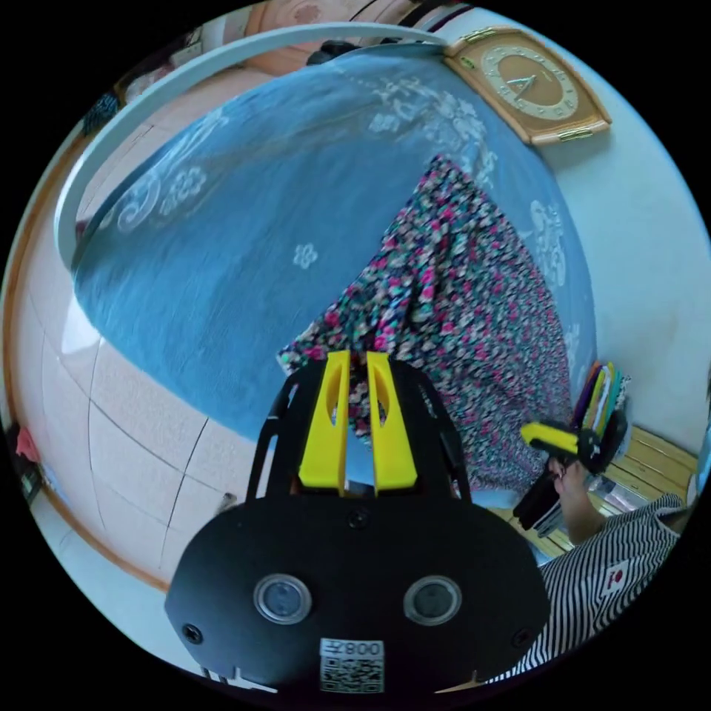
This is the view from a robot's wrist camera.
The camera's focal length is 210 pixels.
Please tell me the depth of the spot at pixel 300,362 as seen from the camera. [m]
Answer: About 0.175 metres.
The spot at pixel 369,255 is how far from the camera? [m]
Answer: Looks like 0.179 metres.
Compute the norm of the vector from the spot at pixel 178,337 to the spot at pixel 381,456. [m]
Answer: Approximately 0.181 metres.
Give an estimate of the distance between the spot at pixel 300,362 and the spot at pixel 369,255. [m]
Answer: About 0.116 metres apart.
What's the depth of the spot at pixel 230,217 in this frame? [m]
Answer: It's 0.127 metres away.
